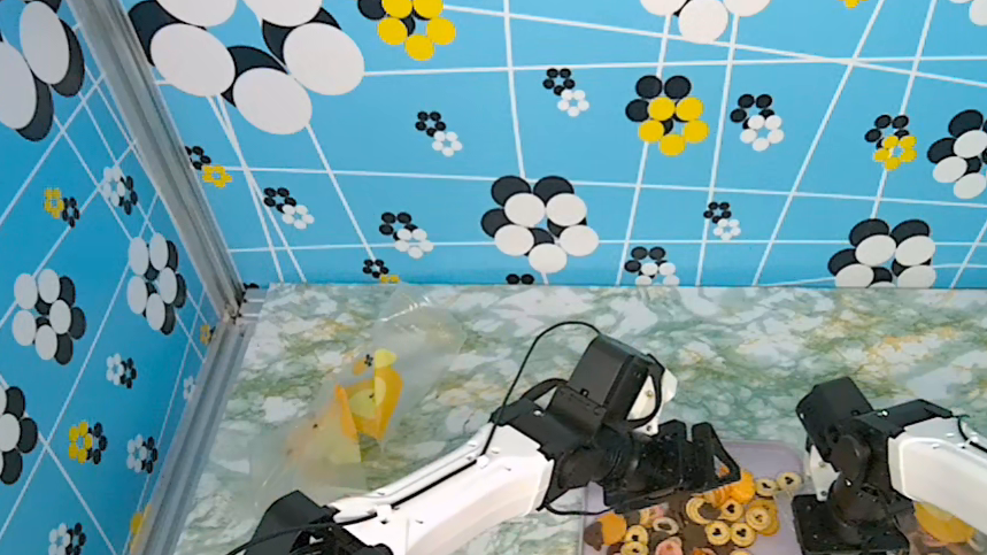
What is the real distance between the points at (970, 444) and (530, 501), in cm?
33.6
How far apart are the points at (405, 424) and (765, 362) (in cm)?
48.9
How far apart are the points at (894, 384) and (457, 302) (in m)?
0.615
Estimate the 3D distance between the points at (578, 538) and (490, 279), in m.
0.428
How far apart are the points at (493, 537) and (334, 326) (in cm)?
41.4
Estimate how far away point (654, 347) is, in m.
1.171
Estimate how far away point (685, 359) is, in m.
1.161
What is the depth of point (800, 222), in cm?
117.8
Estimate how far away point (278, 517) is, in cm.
50.4
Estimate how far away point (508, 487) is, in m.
0.599
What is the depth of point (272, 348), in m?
1.172
